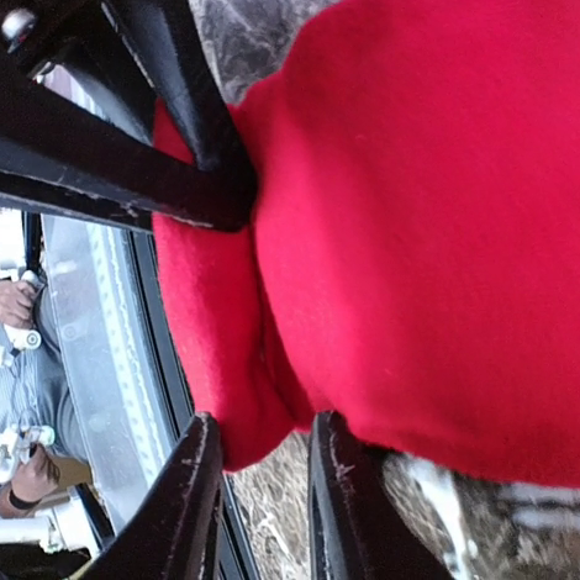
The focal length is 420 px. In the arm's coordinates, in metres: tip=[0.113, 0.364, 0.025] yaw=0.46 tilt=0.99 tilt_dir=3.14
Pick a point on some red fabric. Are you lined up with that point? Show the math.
Red fabric: pixel (453, 253)
Where the gripper would land if lowered straight down: (314, 417)
Gap right in the image ~ 0.028 m
Gap up in the image ~ 0.039 m
Image right, in the arm's axes = (cos(yaw), sin(yaw)) = (cos(0.46), sin(0.46)) = (0.896, 0.444)
Image up, in the arm's axes = (-sin(yaw), cos(yaw)) = (-0.444, 0.896)
Move = gap right * image right + gap up * image up = 0.028 * (0.896, 0.444) + 0.039 * (-0.444, 0.896) = (0.008, 0.047) m
Goal = tip + move = (0.113, 0.364) + (0.008, 0.047) = (0.121, 0.411) m
Distance to move = sqrt(0.008**2 + 0.047**2) = 0.048 m
Lined up (within 0.02 m)? 0.048 >= 0.02, so no
